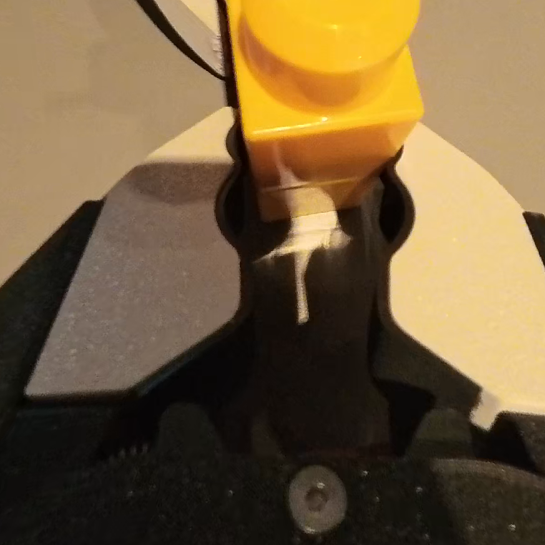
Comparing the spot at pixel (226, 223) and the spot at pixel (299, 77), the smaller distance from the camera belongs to the spot at pixel (299, 77).
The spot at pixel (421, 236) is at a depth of 83 mm.
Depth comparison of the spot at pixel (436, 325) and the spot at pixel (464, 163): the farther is the spot at pixel (464, 163).
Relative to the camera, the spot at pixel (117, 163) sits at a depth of 159 mm.
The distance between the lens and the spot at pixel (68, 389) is 69 mm.
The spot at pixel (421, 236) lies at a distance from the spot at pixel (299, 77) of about 34 mm.
